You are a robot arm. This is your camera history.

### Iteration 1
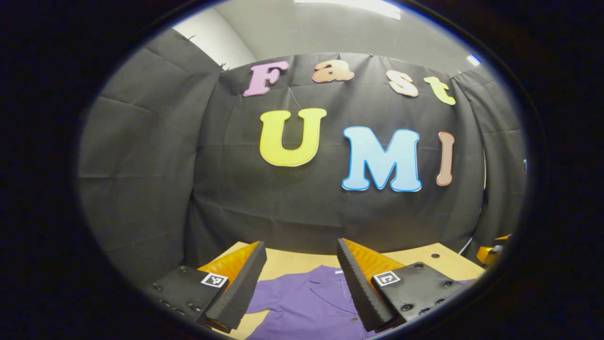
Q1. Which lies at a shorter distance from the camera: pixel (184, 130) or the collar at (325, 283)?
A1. The collar at (325, 283) is closer.

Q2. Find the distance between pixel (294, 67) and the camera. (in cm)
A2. Looks like 41.1 cm.

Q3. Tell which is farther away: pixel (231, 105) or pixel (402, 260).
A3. It would be pixel (231, 105).


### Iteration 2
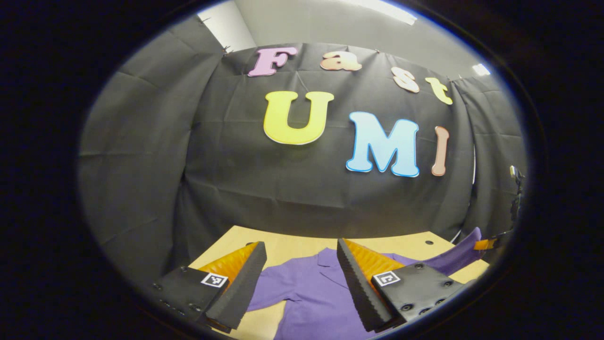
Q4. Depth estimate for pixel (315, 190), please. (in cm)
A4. Roughly 35.3 cm.

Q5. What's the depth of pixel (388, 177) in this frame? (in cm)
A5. Close to 32.3 cm.


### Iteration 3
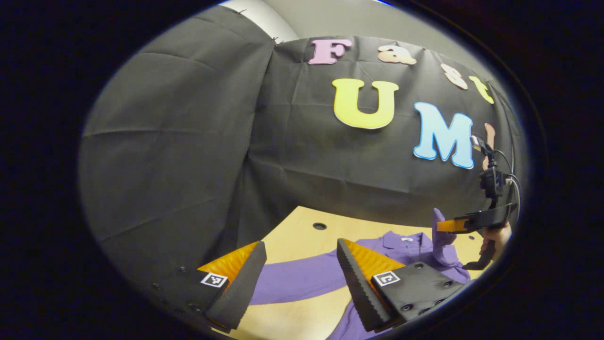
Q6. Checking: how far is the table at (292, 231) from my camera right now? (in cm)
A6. I'd estimate 31.6 cm.


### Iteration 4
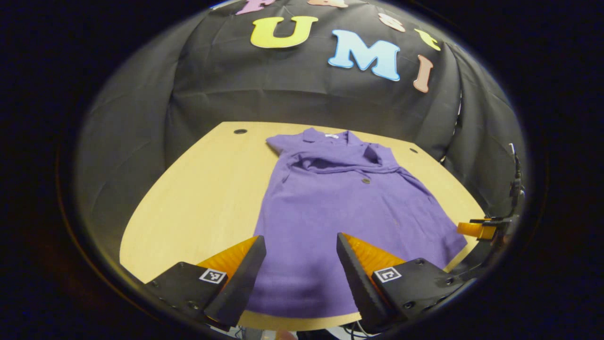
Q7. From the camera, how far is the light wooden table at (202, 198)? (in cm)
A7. 25.5 cm.

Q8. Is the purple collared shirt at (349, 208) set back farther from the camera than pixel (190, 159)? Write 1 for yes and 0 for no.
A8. 0

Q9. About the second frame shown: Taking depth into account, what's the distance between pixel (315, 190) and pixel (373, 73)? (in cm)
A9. Roughly 43.5 cm in a straight line.

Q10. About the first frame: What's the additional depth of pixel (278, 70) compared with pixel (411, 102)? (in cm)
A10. I'd say 13.5 cm.

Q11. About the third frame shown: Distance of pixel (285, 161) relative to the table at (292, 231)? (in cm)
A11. It comes to 23.5 cm.

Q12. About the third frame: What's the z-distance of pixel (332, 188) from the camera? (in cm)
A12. Approximately 39.5 cm.

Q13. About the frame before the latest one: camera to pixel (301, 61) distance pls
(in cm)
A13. I'd estimate 40.6 cm.

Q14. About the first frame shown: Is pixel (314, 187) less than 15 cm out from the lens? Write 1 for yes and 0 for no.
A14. 0

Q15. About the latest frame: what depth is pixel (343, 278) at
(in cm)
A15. About 15.4 cm from the camera.

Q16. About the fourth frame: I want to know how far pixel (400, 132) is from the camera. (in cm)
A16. 74.2 cm, roughly.

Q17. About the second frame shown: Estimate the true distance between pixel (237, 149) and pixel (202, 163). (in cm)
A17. It's about 14.0 cm.

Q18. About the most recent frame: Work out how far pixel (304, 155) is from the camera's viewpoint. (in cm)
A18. Approximately 36.2 cm.

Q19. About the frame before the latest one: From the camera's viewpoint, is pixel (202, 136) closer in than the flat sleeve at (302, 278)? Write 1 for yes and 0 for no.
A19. 0

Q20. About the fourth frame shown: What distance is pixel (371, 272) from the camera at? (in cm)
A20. Its depth is about 6.9 cm.

